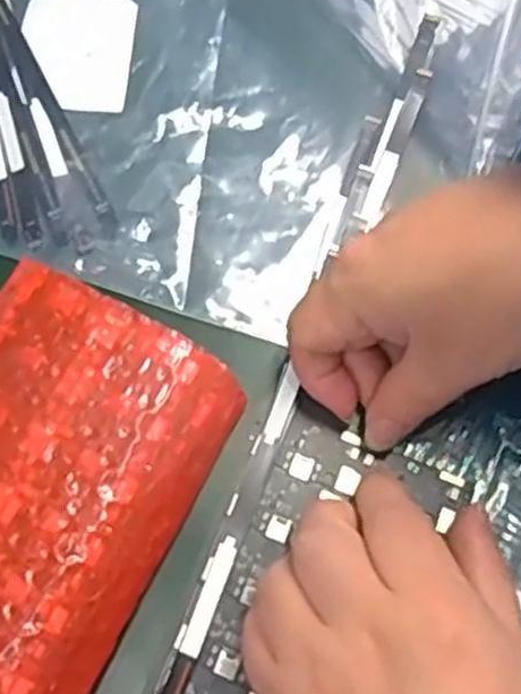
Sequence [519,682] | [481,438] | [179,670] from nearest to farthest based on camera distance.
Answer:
[519,682] → [179,670] → [481,438]

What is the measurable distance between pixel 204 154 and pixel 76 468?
143 millimetres

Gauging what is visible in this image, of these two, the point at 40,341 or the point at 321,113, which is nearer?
the point at 40,341

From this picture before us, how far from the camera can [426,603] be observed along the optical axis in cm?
23.7

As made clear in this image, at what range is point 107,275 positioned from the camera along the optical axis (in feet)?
1.025

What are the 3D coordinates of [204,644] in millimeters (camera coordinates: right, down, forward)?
(-19, 95, 274)

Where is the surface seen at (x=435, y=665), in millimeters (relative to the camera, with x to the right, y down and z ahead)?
(46, 83, 230)

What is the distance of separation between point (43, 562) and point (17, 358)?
0.228 ft

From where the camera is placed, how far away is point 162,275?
1.032 ft

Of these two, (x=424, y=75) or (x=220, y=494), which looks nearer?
(x=220, y=494)

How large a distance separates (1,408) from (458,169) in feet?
0.636

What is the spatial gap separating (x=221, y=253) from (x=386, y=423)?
0.302 ft

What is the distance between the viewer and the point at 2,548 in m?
0.254

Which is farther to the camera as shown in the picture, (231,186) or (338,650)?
(231,186)

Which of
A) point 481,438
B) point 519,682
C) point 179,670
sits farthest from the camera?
point 481,438

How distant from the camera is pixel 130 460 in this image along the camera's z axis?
0.265 m

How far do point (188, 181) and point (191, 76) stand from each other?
0.050 metres

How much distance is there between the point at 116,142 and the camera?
33.4 cm

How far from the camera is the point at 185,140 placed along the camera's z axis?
33.6 cm

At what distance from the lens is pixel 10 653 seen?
24.1cm

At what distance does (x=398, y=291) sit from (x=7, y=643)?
0.502 ft

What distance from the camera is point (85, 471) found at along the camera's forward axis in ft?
0.860

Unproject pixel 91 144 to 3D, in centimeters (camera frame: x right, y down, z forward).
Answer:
(-7.0, -8.4, 33.2)
